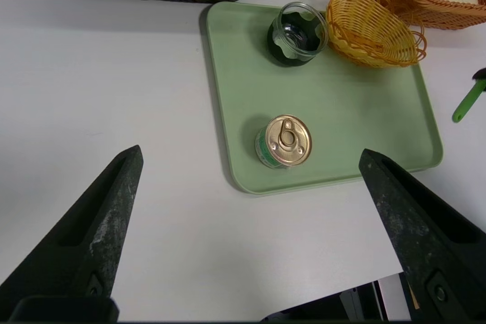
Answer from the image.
The gold-lidded green food can has a width of 71 millimetres.
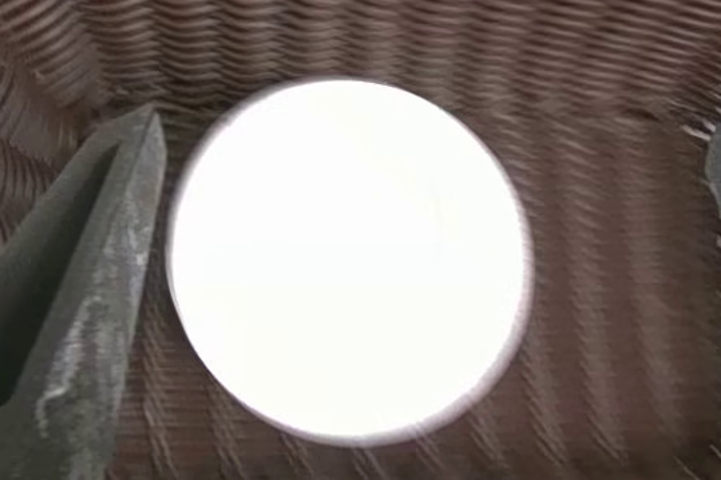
The white round plastic reel has a width of 110 millimetres.
